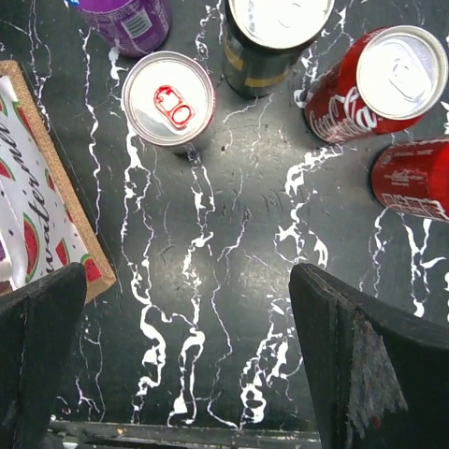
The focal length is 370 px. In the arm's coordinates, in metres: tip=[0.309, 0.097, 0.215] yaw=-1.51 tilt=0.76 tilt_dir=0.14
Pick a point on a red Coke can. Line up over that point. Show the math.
Red Coke can: at (391, 77)
Spot straight below the gripper: (208, 219)
Gap right in the picture ≈ 0.112 m
Gap up in the picture ≈ 0.098 m
Picture right, in the arm's axes = (cos(yaw), sin(yaw)) = (cos(-1.51), sin(-1.51)) = (0.061, -0.998)
Picture up, in the arm's axes = (-sin(yaw), cos(yaw)) = (0.998, 0.061)
Move = gap right × picture right + gap up × picture up = 0.112 × (0.061, -0.998) + 0.098 × (0.998, 0.061) = (0.105, -0.106) m
Target = tip + move = (0.309, 0.097) + (0.105, -0.106) = (0.414, -0.009) m
Distance to move = √(0.105² + (-0.106)²) = 0.149 m
Lined up to begin with (within 0.02 m)? 0.149 ≥ 0.02, so no
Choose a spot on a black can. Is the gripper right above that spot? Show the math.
Black can: at (268, 33)
Spot straight below the gripper: (208, 219)
Gap right in the picture ≈ 0.036 m
Gap up in the picture ≈ 0.111 m
Picture right, in the arm's axes = (cos(yaw), sin(yaw)) = (cos(-1.51), sin(-1.51)) = (0.061, -0.998)
Picture up, in the arm's axes = (-sin(yaw), cos(yaw)) = (0.998, 0.061)
Move = gap right × picture right + gap up × picture up = 0.036 × (0.061, -0.998) + 0.111 × (0.998, 0.061) = (0.113, -0.029) m
Target = tip + move = (0.309, 0.097) + (0.113, -0.029) = (0.422, 0.068) m
Distance to move = √(0.113² + (-0.029)²) = 0.117 m
Lined up (within 0.02 m)? 0.117 ≥ 0.02, so no
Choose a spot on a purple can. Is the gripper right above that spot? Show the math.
Purple can: at (134, 25)
Spot straight below the gripper: (208, 219)
Gap right in the picture ≈ -0.051 m
Gap up in the picture ≈ 0.145 m
Picture right, in the arm's axes = (cos(yaw), sin(yaw)) = (cos(-1.51), sin(-1.51)) = (0.061, -0.998)
Picture up, in the arm's axes = (-sin(yaw), cos(yaw)) = (0.998, 0.061)
Move = gap right × picture right + gap up × picture up = -0.051 × (0.061, -0.998) + 0.145 × (0.998, 0.061) = (0.142, 0.060) m
Target = tip + move = (0.309, 0.097) + (0.142, 0.060) = (0.451, 0.157) m
Distance to move = √(0.142² + 0.060²) = 0.154 m
Lined up (within 0.02 m)? 0.154 ≥ 0.02, so no
